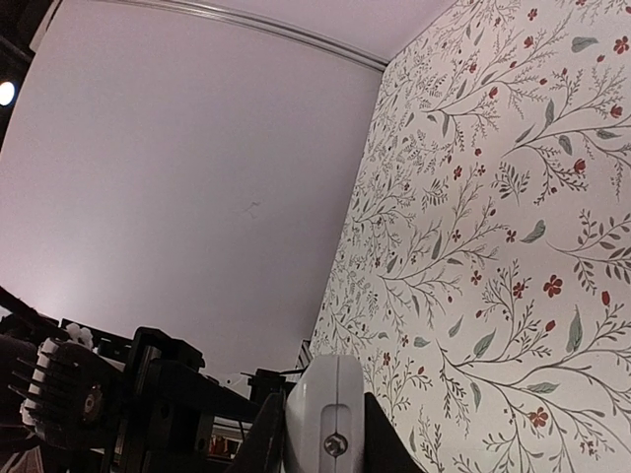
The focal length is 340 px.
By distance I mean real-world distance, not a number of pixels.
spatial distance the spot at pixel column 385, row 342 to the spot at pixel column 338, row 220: 0.41 m
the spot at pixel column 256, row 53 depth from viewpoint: 0.74 m
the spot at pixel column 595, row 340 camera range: 0.16 m
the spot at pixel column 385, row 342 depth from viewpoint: 0.43 m
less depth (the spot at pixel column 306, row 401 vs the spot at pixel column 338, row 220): the spot at pixel column 306, row 401
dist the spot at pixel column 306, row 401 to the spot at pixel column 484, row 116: 0.37 m
